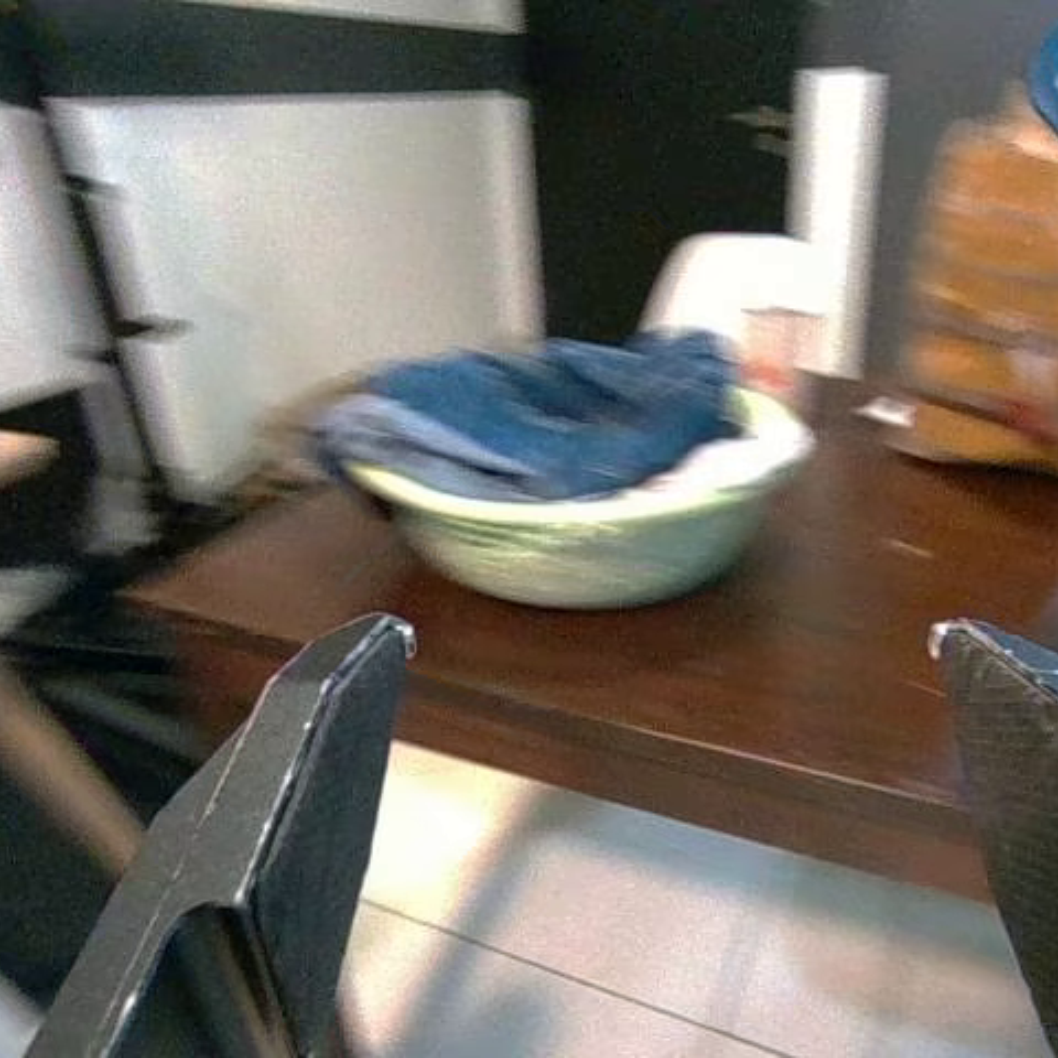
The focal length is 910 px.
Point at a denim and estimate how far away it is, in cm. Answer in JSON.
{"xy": [569, 419], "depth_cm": 68.7}
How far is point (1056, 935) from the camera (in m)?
0.082
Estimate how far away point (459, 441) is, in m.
0.566
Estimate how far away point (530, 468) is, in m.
0.563
